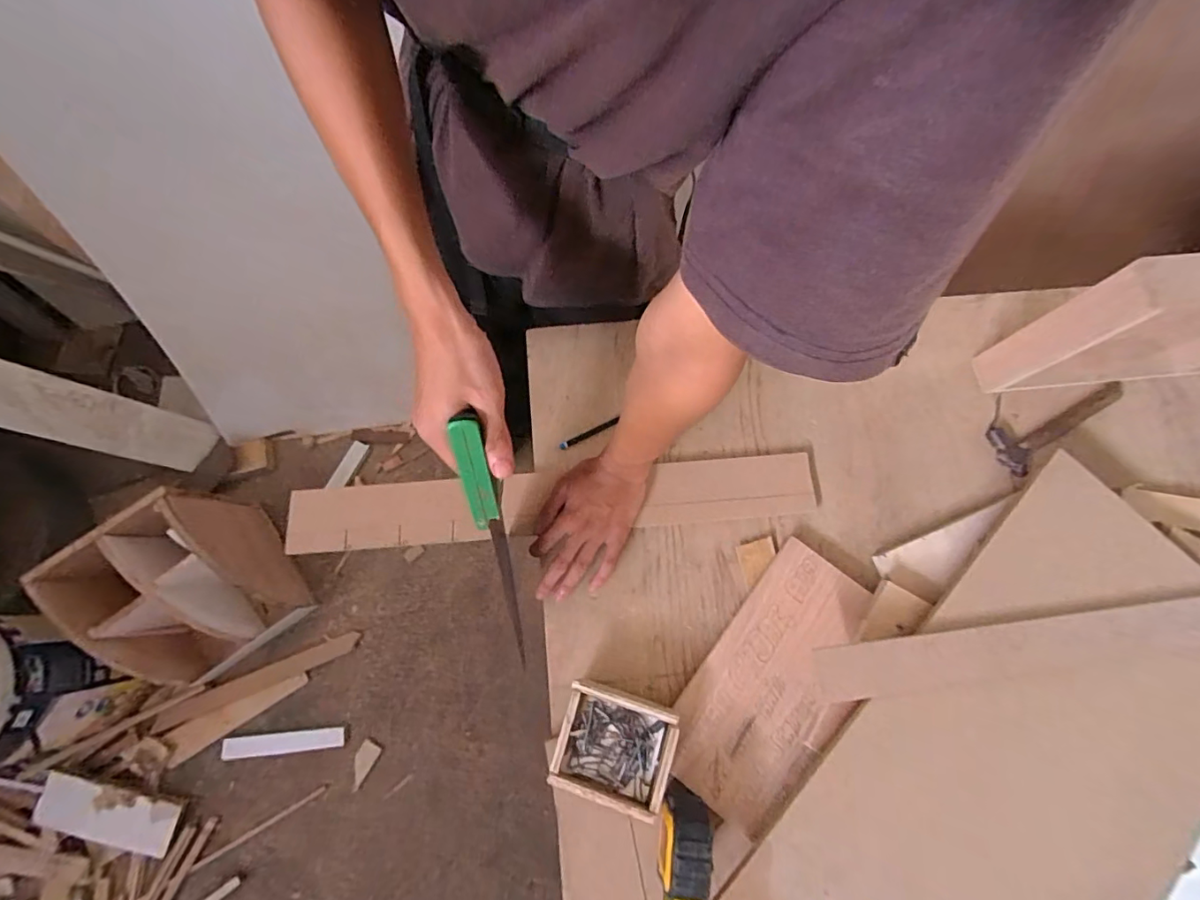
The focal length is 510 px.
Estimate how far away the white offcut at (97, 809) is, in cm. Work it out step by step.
Endpoints: (38, 798), (173, 834)
Physical size: about 30.8 cm
Size in the image = sqrt((173 - 38)^2 + (834 - 798)^2) = 140 px
Distance = focal length * physical size / size in the image = 510 * 30.8 / 140 = 112.2 cm
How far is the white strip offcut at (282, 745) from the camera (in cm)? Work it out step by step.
Endpoints: (221, 749), (346, 737)
Physical size: about 29.6 cm
Size in the image = sqrt((346 - 221)^2 + (749 - 737)^2) = 126 px
Distance = focal length * physical size / size in the image = 510 * 29.6 / 126 = 119.8 cm
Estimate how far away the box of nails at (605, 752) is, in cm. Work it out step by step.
Endpoints: (559, 732), (671, 769)
Physical size: about 12.0 cm
Size in the image = sqrt((671 - 559)^2 + (769 - 732)^2) = 118 px
Distance = focal length * physical size / size in the image = 510 * 12.0 / 118 = 51.9 cm
